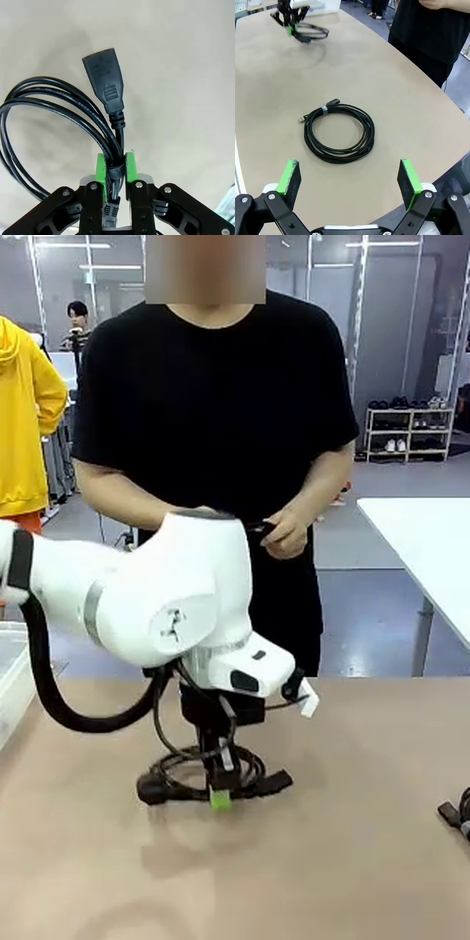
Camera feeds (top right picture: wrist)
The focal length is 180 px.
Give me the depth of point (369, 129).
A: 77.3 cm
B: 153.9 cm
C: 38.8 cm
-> C
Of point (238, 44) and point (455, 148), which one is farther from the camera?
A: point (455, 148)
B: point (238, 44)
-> B
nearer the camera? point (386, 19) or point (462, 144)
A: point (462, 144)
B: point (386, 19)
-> A
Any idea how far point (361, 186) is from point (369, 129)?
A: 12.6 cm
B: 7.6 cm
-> A
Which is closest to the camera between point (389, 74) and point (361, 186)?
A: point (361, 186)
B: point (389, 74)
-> A
